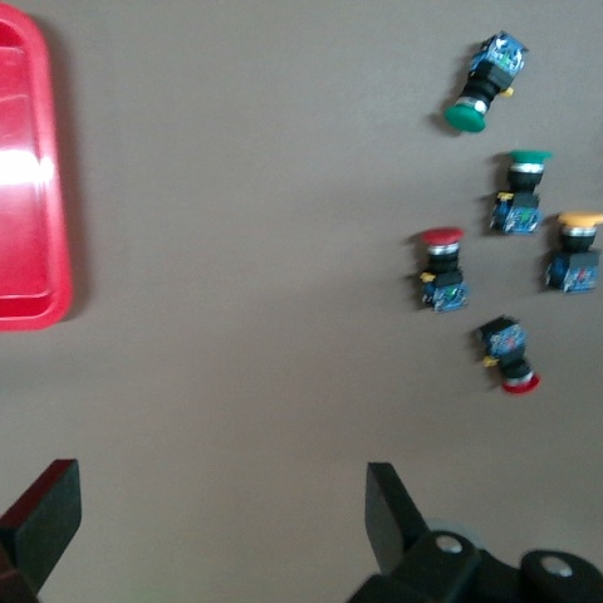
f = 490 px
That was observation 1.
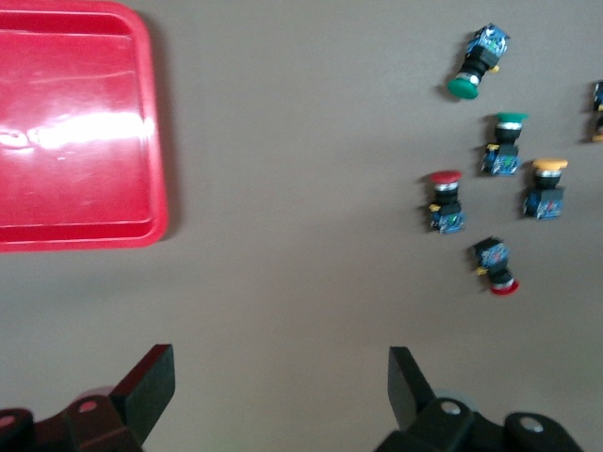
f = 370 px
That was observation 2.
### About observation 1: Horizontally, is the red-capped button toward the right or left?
Right

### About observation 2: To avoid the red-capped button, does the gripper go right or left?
Left

